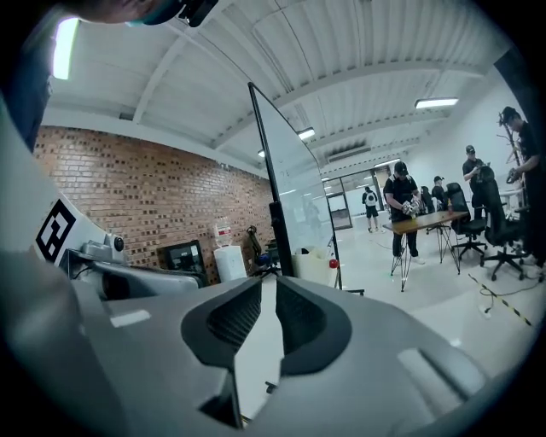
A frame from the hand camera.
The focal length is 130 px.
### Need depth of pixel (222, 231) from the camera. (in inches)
Around 62.0 in.

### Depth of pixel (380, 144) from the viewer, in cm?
Somewhere near 264.6 cm.

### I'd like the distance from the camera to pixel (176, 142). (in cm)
It's roughly 129.2 cm from the lens.

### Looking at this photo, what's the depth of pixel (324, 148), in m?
2.863 m.

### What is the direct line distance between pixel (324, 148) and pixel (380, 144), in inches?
Somewhere around 65.8 in.

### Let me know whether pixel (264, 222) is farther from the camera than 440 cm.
No

